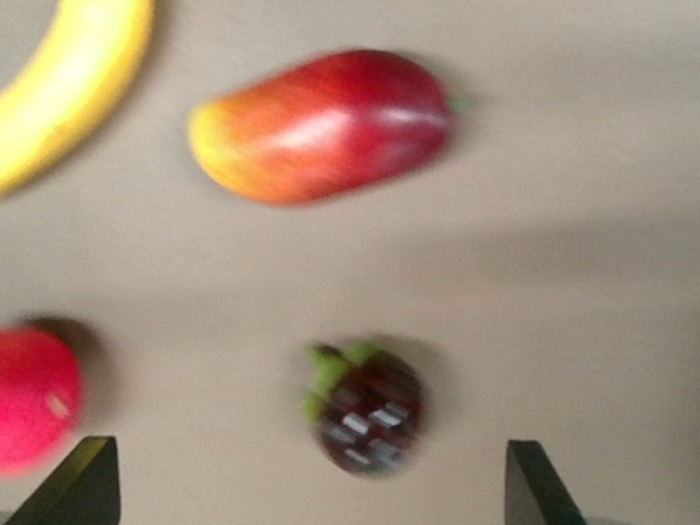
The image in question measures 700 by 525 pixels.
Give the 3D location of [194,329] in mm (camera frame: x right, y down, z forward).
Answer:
(-87, 37, 372)

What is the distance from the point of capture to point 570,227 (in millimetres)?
330

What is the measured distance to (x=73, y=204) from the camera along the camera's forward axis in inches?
14.22

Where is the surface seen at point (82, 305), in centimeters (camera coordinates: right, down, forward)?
(-15.3, 2.4, 37.7)

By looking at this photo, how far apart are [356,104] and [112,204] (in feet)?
0.532

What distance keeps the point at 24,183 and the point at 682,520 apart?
0.408m

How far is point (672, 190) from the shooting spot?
0.319m

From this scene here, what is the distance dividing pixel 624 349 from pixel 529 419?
2.47 inches

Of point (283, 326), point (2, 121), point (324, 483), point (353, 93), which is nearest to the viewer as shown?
point (353, 93)

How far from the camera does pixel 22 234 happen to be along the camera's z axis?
37.0 cm

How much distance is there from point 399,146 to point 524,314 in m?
0.122

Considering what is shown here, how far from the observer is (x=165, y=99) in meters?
0.339

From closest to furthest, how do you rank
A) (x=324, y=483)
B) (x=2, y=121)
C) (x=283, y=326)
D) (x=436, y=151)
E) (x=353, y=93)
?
(x=353, y=93)
(x=436, y=151)
(x=2, y=121)
(x=283, y=326)
(x=324, y=483)

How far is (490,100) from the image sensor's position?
31.8 centimetres

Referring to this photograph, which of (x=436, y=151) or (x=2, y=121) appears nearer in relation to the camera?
(x=436, y=151)

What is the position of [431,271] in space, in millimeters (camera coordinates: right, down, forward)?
(43, 4, 345)

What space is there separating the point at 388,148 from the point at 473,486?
0.207 meters

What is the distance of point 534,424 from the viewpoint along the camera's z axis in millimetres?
361

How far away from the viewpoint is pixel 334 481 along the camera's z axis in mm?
386

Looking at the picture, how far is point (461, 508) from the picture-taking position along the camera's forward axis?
381mm

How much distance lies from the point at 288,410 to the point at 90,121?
0.190 m

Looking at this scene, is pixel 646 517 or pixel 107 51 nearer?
pixel 107 51

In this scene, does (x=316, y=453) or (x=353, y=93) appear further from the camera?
(x=316, y=453)
